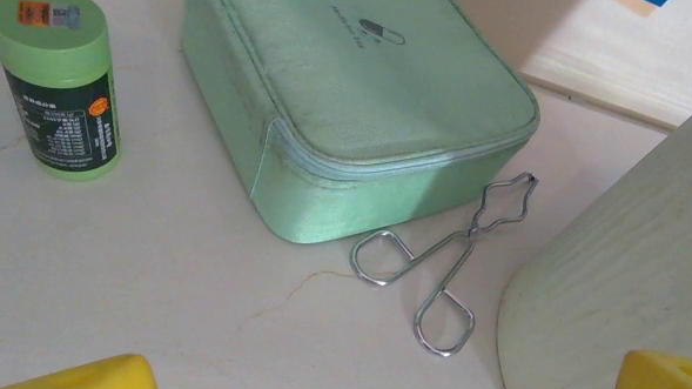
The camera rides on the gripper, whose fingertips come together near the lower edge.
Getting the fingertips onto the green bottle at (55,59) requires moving 0.16 metres to the left, 0.04 metres up and 0.16 metres forward.
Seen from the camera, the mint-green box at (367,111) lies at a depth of 0.30 metres.
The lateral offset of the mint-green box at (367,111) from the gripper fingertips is 0.01 metres to the left.
